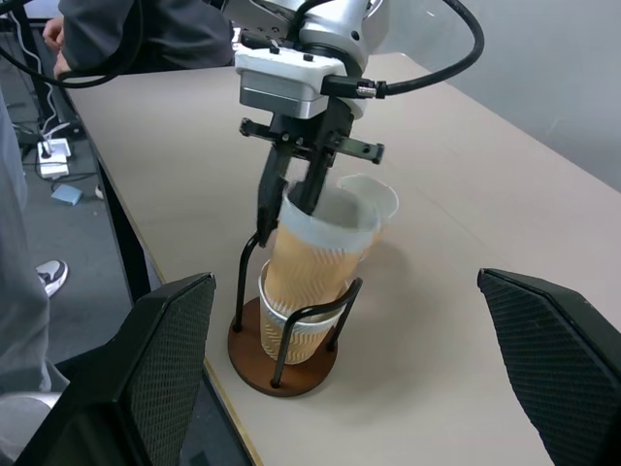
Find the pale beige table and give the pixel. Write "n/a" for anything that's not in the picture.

<466, 244>

